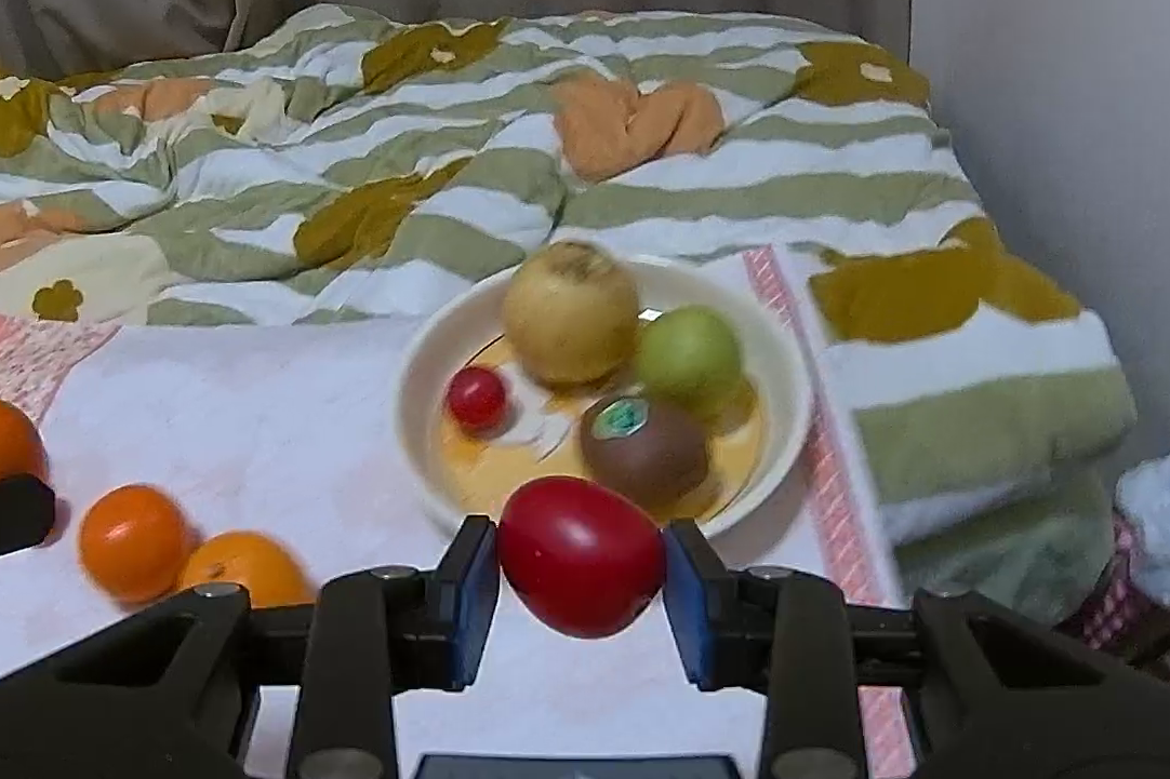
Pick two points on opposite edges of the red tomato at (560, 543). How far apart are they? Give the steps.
Real size ≈ 3.0 cm
Edges: (505, 504), (647, 604)
Size in the image = sqrt((647 - 505)^2 + (604 - 504)^2) = 174 px
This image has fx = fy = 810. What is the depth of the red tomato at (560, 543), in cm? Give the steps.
Distance = focal length * real size / size in the image = 810 * 3.0 / 174 = 14.0 cm
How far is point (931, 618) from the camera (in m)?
0.084
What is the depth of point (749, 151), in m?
0.925
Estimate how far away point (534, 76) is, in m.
1.091
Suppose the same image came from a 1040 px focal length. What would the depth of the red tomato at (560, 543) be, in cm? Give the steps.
Distance = focal length * real size / size in the image = 1040 * 3.0 / 174 = 17.9 cm
